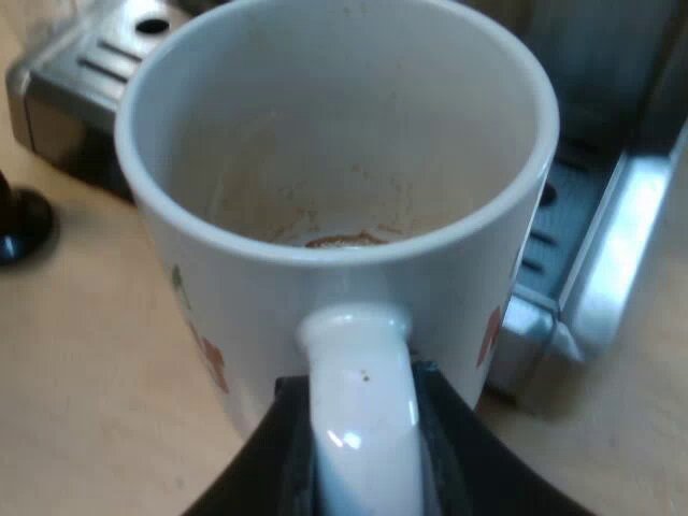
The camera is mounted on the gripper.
Is the separation between the surface at (591, 416) and the camera under 8 inches? (yes/no) Answer: No
Am I right that the surface at (74, 62) is closer to the camera than the surface at (348, 157), or not? (yes/no) Answer: No
the depth at the surface at (65, 312)? Give it in inches. Roughly is fine. Answer: 13
Along the viewing direction, how far away is the surface at (668, 92)? Give it in inches. Roughly is fine. Answer: 12
What's the camera's distance to the surface at (618, 122)? Give it in inches. Roughly is fine. Answer: 13
what depth is the surface at (470, 62) at
Give it in inches. Roughly is fine. Answer: 6
